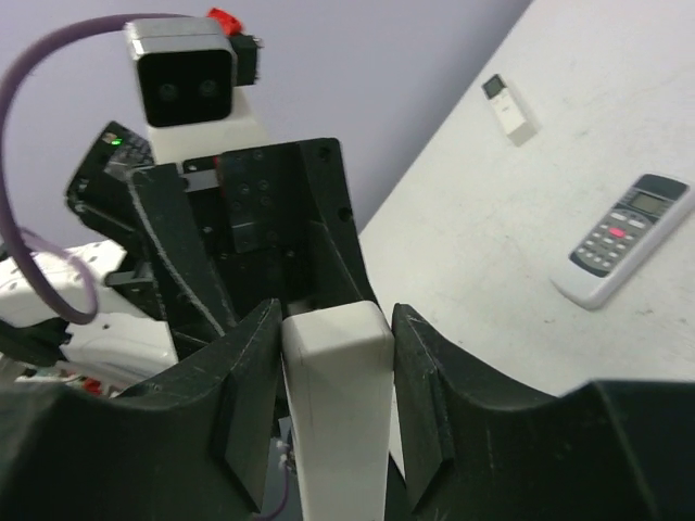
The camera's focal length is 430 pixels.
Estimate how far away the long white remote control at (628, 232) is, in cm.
35.0
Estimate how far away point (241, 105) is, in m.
0.21
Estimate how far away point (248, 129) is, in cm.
21.2
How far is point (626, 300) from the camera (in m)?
0.36
